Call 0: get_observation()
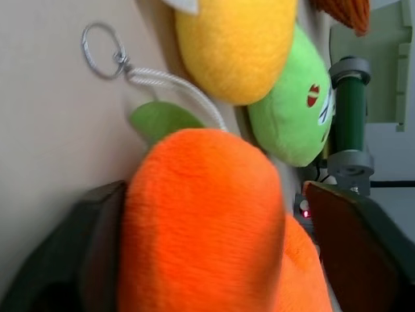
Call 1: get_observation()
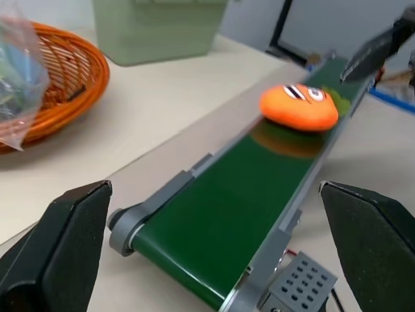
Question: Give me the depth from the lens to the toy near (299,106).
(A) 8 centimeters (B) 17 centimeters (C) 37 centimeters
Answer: C

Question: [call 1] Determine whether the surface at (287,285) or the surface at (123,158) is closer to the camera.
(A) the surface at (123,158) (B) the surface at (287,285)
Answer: B

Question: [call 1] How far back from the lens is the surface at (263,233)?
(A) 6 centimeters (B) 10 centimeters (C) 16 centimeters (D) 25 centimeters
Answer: D

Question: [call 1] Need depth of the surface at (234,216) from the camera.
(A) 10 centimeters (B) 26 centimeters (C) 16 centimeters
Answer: B

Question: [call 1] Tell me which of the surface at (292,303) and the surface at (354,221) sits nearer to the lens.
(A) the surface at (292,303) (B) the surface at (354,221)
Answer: B

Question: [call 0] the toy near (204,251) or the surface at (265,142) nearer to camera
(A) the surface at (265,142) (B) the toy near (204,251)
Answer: B

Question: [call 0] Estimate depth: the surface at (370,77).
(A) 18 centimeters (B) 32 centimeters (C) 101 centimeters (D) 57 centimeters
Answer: B

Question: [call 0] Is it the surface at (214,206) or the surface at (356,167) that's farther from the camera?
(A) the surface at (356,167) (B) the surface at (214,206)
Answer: A

